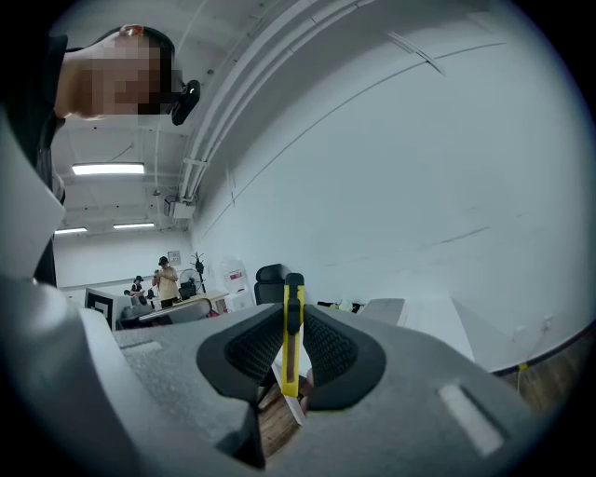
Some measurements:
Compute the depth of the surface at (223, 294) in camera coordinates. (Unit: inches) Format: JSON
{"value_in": 88.7}
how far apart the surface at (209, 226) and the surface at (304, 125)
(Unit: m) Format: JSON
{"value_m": 2.497}
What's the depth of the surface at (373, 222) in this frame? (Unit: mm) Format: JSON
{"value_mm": 779}
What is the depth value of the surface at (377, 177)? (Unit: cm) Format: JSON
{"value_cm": 73.9}
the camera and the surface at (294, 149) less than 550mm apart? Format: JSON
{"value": false}
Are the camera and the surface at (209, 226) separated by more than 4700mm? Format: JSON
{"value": false}
